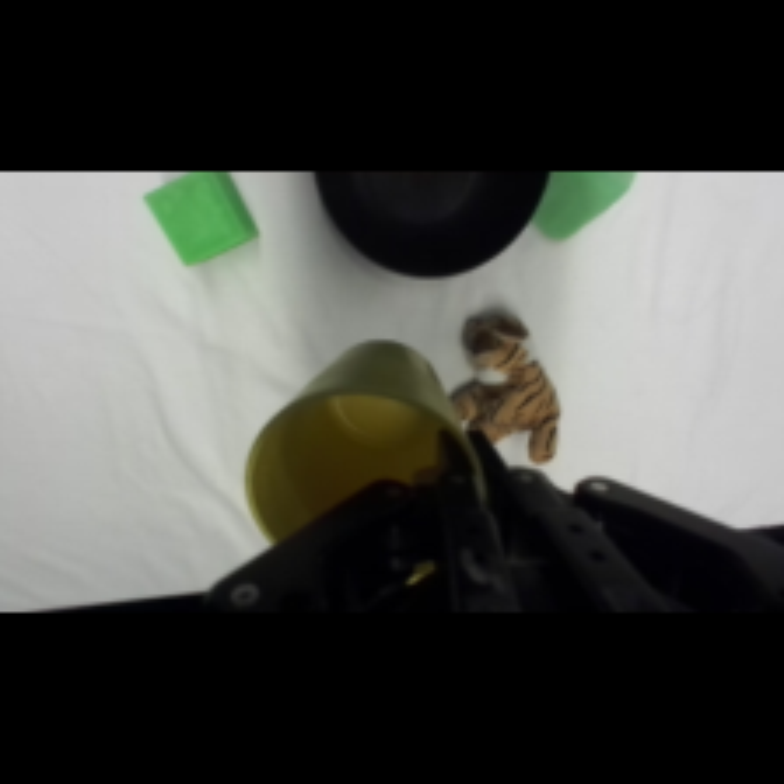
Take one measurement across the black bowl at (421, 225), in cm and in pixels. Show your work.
Actual span: about 14.4 cm
Opposite edges: (337, 224), (523, 224)
Span in pixels = 523 - 337 = 186 px
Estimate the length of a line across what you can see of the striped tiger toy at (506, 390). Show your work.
Actual span: about 8.5 cm
Opposite edges: (463, 390), (554, 390)
Span in pixels = 554 - 463 = 91 px
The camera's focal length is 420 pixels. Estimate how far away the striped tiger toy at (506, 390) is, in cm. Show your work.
Distance from the camera = focal length * actual span / span in pixels = 420 * 8.5 / 91 = 39.2 cm
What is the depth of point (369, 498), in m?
0.11
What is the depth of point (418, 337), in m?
0.42
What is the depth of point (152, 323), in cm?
39.2
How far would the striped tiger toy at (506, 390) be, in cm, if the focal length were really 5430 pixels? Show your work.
Distance from the camera = focal length * actual span / span in pixels = 5430 * 8.5 / 91 = 507.2 cm
